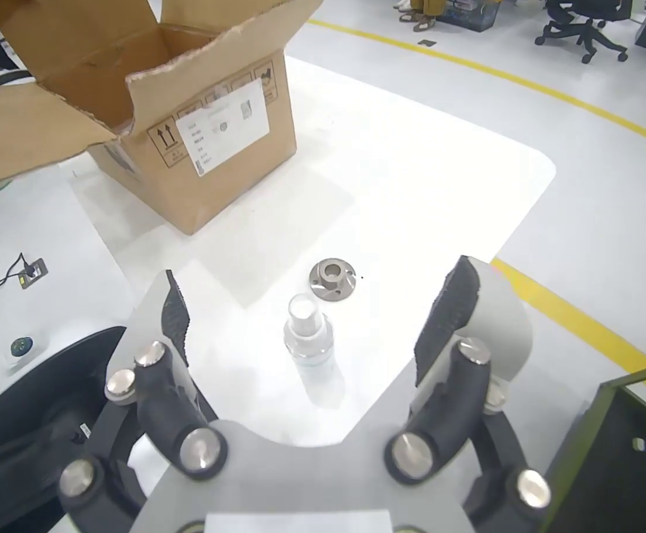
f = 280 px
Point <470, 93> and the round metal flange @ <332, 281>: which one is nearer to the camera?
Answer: The round metal flange @ <332, 281>.
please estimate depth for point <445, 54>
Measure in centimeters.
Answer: 199.6 centimeters.
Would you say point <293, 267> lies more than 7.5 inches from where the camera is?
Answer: Yes.
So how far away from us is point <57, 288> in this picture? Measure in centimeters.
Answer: 108.0 centimeters.
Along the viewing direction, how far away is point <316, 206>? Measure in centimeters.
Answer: 40.7 centimeters.
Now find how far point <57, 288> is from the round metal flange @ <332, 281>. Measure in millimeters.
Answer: 1346 millimeters.
